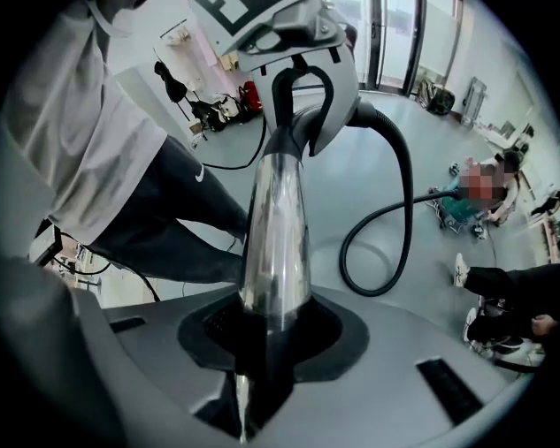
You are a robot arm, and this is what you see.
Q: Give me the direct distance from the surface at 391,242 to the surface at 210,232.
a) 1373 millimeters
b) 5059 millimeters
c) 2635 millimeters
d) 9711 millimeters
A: a
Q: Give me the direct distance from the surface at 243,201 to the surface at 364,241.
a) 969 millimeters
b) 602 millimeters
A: a
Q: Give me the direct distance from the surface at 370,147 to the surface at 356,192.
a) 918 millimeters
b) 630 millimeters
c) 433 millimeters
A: b
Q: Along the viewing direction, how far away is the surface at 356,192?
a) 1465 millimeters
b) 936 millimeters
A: b
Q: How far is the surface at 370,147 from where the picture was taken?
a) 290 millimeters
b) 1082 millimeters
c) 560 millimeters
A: b
